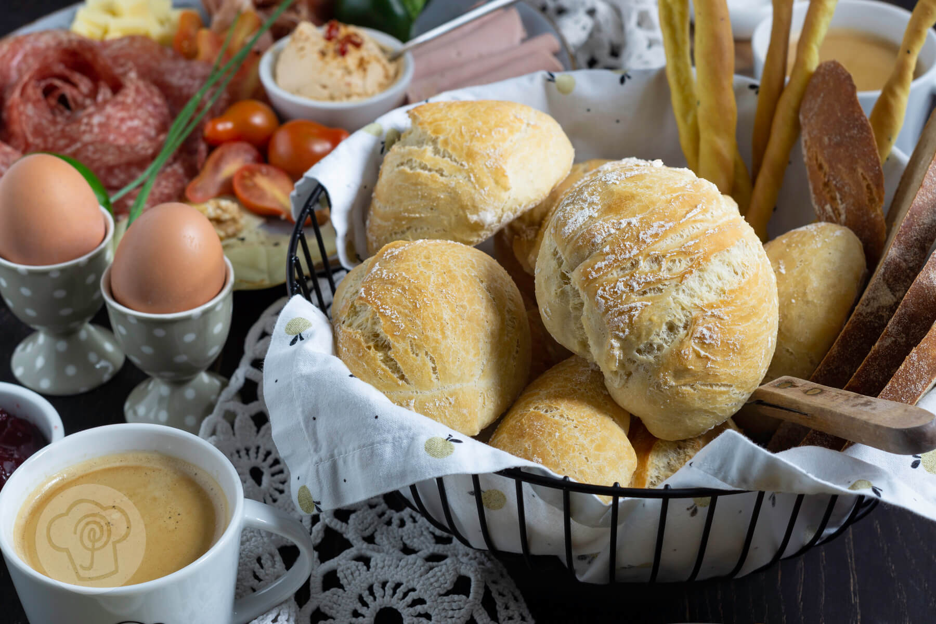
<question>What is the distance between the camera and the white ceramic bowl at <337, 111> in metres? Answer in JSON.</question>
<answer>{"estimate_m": 0.716}</answer>
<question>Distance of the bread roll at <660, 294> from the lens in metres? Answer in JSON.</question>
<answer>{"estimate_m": 0.448}</answer>
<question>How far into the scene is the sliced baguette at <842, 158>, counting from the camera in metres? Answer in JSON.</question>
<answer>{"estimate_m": 0.528}</answer>
